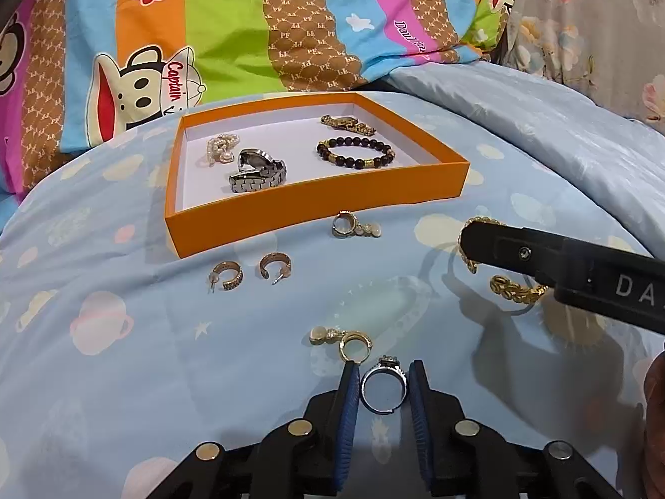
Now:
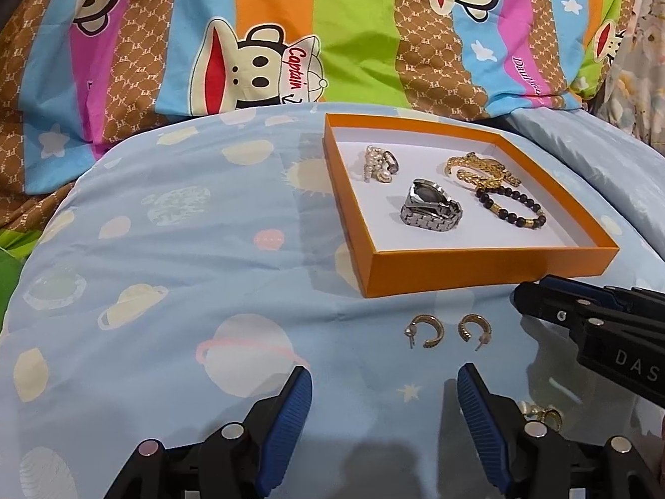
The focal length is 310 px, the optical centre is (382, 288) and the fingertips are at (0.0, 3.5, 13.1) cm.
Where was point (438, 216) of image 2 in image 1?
[260, 177]
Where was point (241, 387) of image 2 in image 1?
[93, 348]
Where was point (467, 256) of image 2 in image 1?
[261, 200]
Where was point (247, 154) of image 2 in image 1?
[122, 170]
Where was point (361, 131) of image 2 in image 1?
[213, 124]
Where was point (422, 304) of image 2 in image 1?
[225, 253]
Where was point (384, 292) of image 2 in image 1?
[193, 251]
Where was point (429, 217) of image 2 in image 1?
[251, 180]
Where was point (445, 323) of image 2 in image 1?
[245, 265]
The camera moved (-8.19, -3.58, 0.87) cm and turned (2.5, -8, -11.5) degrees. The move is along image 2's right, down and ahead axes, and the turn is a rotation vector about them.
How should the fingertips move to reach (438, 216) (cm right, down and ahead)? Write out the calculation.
Same point in image 1: (260, 177)
Lens distortion: too large to triangulate
Estimated depth ≈ 20.6 cm
Right of the camera ≈ 3.8 cm
Down from the camera ≈ -5.0 cm
From the fingertips = (right, down, depth) - fingertips = (3.8, -5.0, 20.6) - (0.0, 3.5, 13.1) = (3.8, -8.5, 7.5) cm
Would the fingertips close on that exact spot? no
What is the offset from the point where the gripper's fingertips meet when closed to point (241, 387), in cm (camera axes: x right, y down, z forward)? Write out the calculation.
Same point in image 1: (93, 348)
Lens distortion: too large to triangulate
Estimated depth ≈ 11.8 cm
Right of the camera ≈ -6.0 cm
Down from the camera ≈ 4.2 cm
From the fingertips = (right, down, depth) - fingertips = (-6.0, 4.2, 11.8) - (0.0, 3.5, 13.1) = (-6.0, 0.7, -1.3) cm
Would the fingertips close on that exact spot? no
